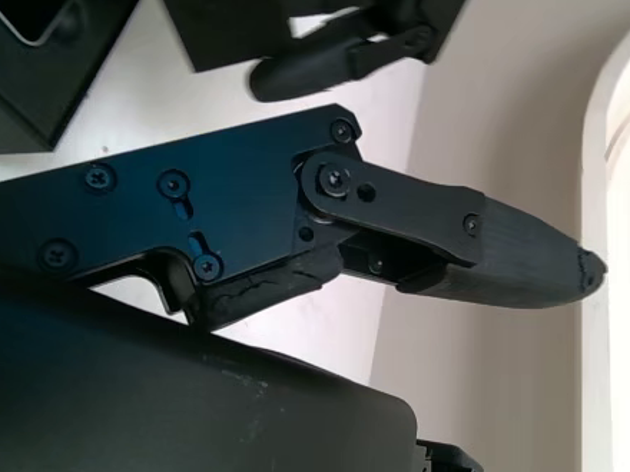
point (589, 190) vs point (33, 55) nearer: Point (33, 55).
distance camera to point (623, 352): 23.5 in.
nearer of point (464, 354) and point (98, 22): Point (98, 22).
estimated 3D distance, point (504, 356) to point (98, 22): 21.7 in.
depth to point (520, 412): 23.4 in.
